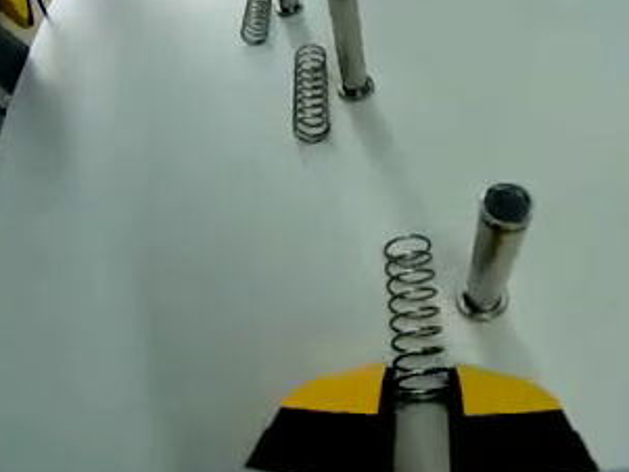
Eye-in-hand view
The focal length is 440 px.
[INFO] pixel (80, 374) vs pixel (393, 86) farther: pixel (393, 86)
[INFO] pixel (228, 153) z-depth: 191 mm
[INFO] depth of pixel (235, 420): 135 mm
[INFO] nearer of pixel (500, 387) and pixel (122, 67): pixel (500, 387)
